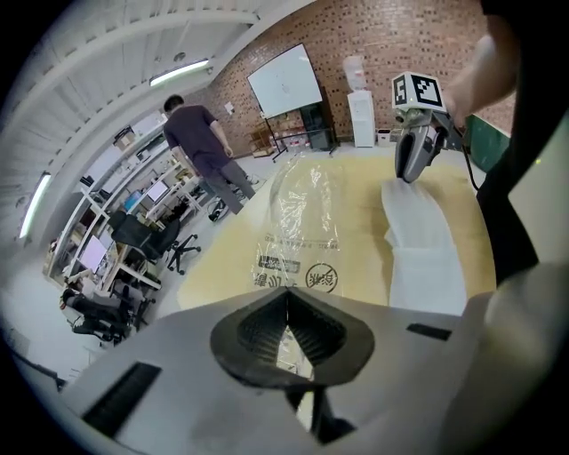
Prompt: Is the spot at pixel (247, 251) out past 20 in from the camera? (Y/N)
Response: N

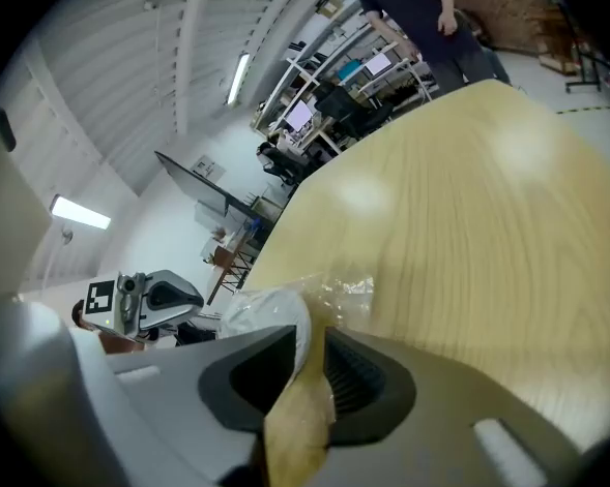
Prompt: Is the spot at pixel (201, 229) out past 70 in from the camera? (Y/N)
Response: Y

